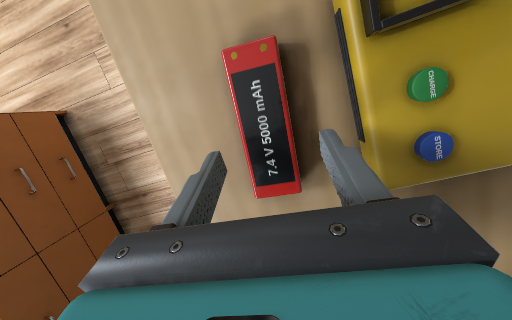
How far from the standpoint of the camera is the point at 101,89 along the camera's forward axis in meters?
1.14

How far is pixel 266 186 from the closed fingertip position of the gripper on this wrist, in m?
0.05

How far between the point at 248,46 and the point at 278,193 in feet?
0.42

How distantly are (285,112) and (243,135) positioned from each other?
41 mm

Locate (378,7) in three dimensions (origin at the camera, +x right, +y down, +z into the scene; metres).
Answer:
(0.074, -0.092, 0.120)

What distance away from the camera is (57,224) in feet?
3.30

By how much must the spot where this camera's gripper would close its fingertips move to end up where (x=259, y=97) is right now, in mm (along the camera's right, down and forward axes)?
(-8, -46, 14)

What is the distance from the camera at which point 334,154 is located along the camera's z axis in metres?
0.11

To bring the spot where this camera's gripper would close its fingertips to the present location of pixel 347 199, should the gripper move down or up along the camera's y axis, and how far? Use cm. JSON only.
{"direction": "down", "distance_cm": 2.3}

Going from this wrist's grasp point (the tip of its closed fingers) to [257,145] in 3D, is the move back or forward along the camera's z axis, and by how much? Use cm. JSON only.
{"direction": "forward", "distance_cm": 2.5}

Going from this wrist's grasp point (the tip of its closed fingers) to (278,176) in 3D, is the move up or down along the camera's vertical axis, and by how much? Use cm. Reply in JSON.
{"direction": "down", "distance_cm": 2.1}

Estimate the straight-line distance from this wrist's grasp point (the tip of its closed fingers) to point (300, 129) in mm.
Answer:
57

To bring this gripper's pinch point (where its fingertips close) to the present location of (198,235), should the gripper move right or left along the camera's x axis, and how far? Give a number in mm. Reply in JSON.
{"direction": "left", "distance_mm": 30}

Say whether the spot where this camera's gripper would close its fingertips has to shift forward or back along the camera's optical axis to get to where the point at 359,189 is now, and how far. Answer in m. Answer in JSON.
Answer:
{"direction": "back", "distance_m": 0.069}

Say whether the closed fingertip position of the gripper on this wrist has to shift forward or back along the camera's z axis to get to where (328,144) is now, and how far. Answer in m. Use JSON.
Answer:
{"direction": "back", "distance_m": 0.031}

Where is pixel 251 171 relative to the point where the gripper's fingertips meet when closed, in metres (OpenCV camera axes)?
(-0.015, 0.017, 0.033)

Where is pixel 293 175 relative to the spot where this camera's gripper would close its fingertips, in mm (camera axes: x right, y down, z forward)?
(23, 20, 29)

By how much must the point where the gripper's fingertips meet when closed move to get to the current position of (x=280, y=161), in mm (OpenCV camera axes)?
(11, 7, 27)

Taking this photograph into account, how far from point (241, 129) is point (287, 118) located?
4.1 cm

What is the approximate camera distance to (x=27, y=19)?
3.564 feet
